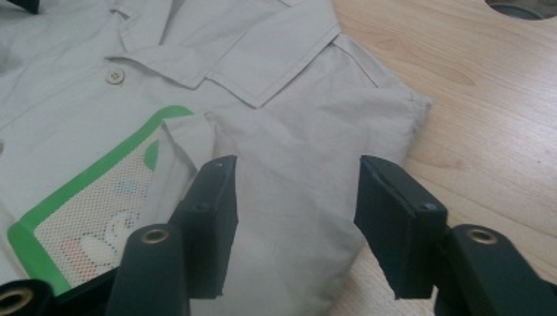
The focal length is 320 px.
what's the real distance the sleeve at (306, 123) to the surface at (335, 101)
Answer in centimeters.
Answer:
1.8
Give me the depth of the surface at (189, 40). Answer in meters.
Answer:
0.214
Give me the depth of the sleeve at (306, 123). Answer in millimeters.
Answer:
149
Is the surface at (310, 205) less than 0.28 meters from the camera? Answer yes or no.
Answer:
yes
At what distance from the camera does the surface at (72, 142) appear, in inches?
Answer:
6.6
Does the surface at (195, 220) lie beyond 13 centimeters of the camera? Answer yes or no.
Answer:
no
